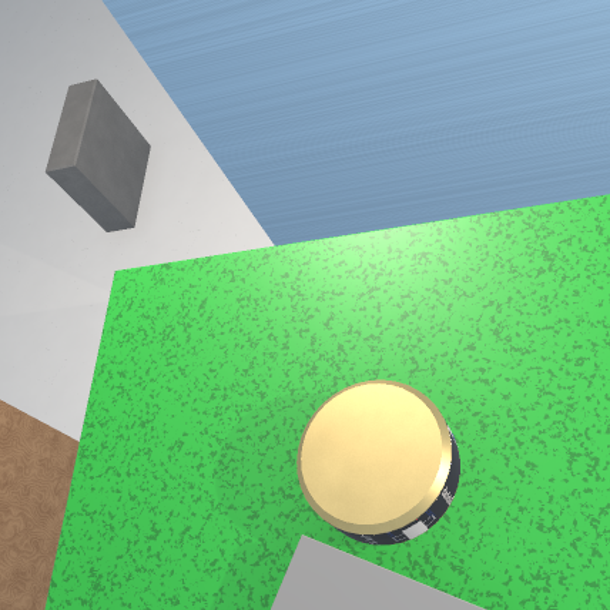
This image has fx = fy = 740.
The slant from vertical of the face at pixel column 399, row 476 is 90 deg.
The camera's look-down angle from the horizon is 54 deg.
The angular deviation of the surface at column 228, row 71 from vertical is 0 deg.
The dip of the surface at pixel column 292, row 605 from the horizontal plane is 0 deg.
